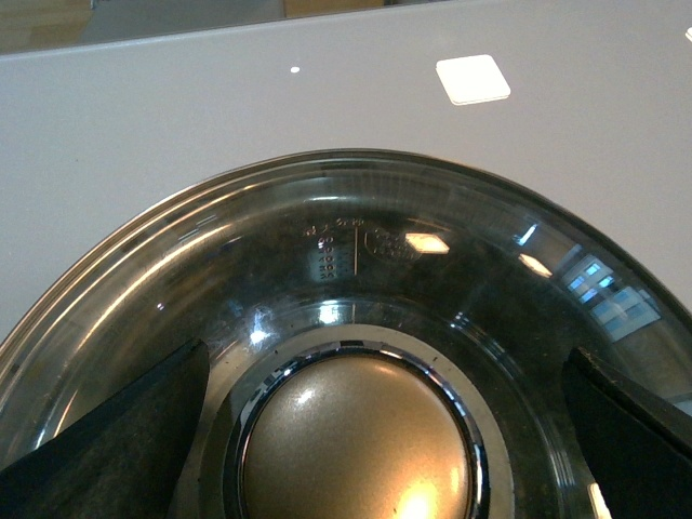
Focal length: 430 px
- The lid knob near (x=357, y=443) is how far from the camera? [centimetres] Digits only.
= 8.5
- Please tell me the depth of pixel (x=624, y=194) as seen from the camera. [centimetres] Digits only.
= 34.0
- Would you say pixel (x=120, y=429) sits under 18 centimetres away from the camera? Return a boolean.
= true
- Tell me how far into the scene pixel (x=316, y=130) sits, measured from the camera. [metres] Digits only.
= 0.382
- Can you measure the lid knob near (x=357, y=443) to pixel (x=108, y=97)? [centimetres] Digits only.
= 44.6
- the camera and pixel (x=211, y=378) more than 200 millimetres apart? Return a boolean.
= false
